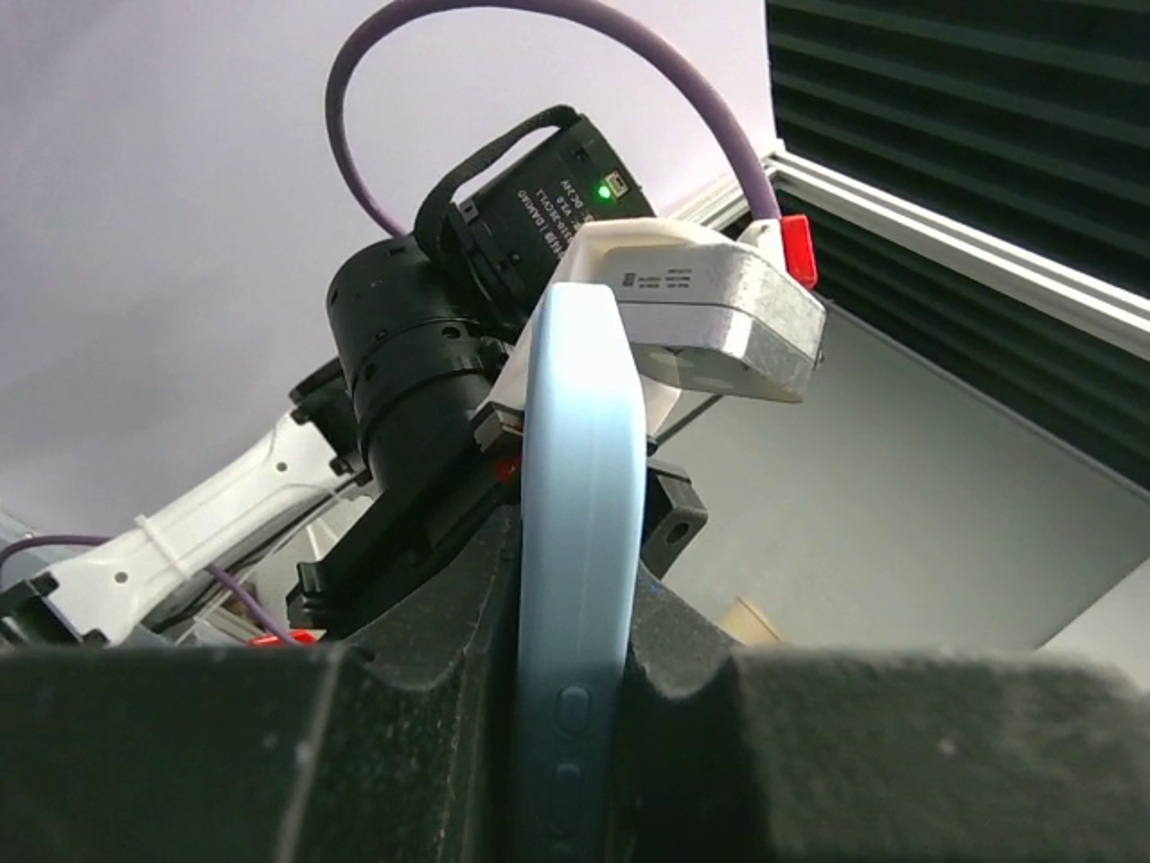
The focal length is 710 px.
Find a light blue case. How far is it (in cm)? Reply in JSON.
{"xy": [584, 427], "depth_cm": 8.2}
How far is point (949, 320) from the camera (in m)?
2.899
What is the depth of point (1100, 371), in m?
2.533
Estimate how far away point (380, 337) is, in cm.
23.5
